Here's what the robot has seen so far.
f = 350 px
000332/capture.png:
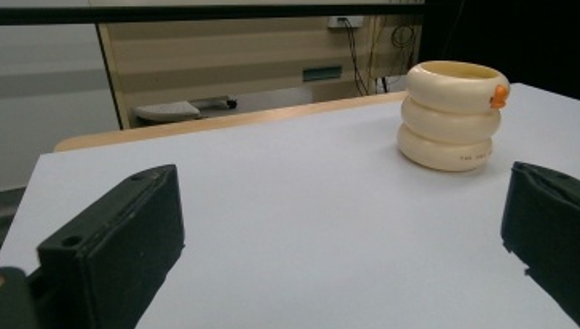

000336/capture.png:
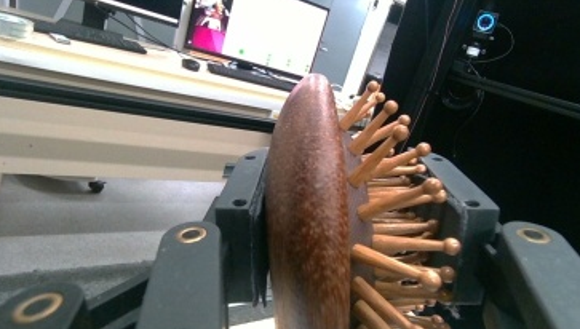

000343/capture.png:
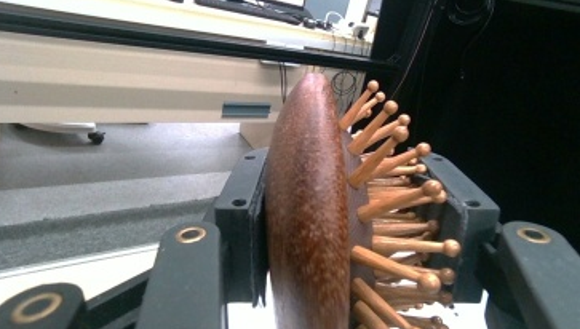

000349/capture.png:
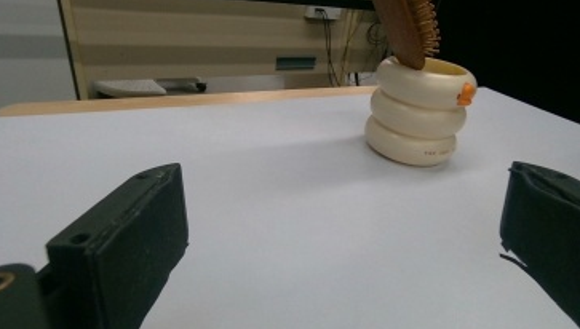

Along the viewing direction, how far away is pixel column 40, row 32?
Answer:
115.9cm
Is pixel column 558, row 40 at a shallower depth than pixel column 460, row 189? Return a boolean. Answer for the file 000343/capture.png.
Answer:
false
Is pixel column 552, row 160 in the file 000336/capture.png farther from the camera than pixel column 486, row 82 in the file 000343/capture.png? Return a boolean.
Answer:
false
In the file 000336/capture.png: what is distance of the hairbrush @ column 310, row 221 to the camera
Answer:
7.1cm
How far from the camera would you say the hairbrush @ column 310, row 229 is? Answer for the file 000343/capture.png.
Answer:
7.0cm
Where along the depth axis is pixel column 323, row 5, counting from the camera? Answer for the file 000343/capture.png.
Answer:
443.8cm
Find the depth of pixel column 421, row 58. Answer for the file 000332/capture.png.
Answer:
155.6cm
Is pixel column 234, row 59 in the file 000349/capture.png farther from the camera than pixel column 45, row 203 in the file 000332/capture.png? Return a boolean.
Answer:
true
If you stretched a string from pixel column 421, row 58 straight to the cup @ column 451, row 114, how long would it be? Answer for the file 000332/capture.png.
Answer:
137.9cm
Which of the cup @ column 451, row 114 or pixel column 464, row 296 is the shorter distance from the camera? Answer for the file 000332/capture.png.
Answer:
pixel column 464, row 296
